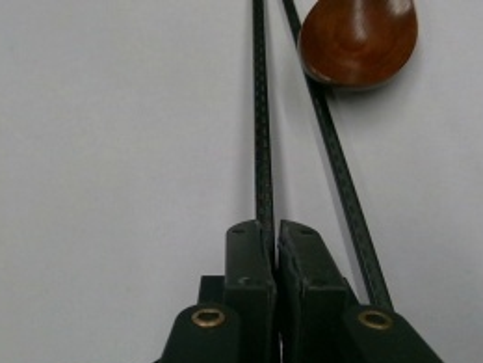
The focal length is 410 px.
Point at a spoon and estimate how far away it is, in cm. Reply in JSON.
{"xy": [357, 32], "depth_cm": 15.2}
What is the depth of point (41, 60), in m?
0.163
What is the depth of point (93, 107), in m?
0.152
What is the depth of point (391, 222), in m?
0.130
